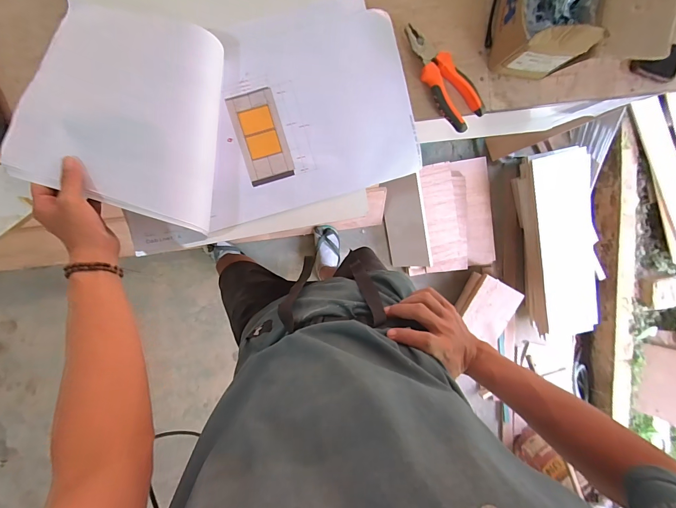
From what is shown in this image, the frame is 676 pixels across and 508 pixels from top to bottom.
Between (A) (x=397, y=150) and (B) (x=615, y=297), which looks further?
(B) (x=615, y=297)

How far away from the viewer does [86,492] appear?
0.255 m

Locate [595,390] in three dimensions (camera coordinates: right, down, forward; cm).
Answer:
(174.0, 92.1, 219.4)

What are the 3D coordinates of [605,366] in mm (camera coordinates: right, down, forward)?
(1782, 746, 2162)

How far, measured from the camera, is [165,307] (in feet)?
4.880

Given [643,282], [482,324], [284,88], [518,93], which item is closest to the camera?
[284,88]

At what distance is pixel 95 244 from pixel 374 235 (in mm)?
1134

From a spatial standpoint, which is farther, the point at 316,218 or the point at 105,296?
the point at 316,218

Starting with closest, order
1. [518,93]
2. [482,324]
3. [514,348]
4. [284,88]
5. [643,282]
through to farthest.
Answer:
1. [284,88]
2. [518,93]
3. [482,324]
4. [514,348]
5. [643,282]

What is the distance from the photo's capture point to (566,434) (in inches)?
14.19

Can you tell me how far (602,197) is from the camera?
84.54 inches

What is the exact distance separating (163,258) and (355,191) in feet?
4.143

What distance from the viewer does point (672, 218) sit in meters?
2.026

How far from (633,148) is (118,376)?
2.798 m

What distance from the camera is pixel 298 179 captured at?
0.509m

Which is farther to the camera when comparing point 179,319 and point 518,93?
point 179,319

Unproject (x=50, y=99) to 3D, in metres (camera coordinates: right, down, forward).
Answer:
(-0.374, -0.201, 0.421)

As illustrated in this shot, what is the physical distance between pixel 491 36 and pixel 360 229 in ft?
3.160

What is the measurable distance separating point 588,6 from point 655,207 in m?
2.358

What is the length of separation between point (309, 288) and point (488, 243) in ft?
3.898

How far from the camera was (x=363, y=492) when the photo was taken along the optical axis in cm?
20.2

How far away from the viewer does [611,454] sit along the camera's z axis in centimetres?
32.7

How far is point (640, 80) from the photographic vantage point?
1.852ft
